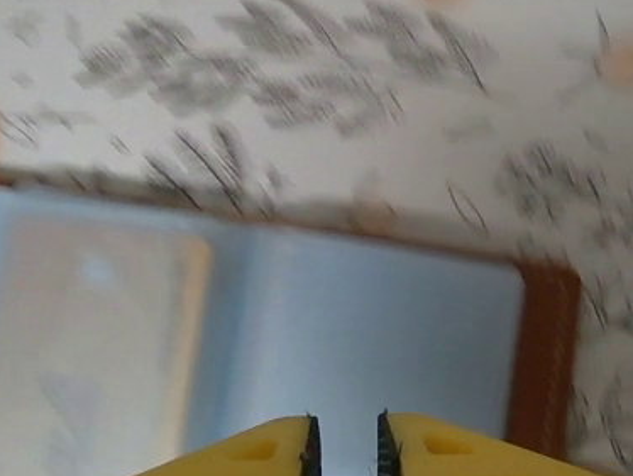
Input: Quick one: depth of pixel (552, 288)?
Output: 0.143 m
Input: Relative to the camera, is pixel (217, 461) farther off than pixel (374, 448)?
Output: no
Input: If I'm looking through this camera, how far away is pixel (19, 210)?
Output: 0.166 m
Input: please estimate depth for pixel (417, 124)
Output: 0.155 m
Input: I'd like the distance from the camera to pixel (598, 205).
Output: 0.144 m
